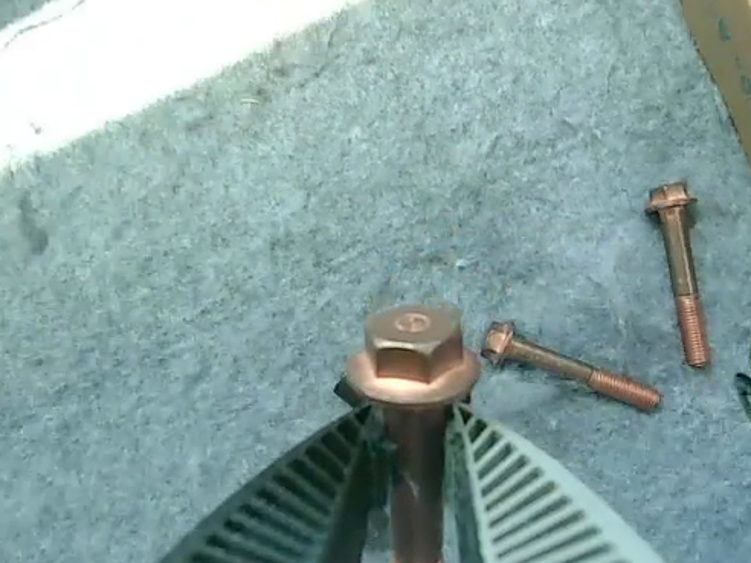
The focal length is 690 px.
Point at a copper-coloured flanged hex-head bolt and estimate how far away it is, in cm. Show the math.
Position in the image: (670, 202)
Edge pixels: (668, 183), (686, 360)
Apparent size = √((686 - 668)² + (360 - 183)²) = 178 px
True size ≈ 7.2 cm
Distance = focal length · true size / apparent size = 690 · 7.2 / 178 = 27.9 cm
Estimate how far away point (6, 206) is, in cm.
31.0
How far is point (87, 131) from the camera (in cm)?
30.9
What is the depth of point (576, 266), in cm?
28.7
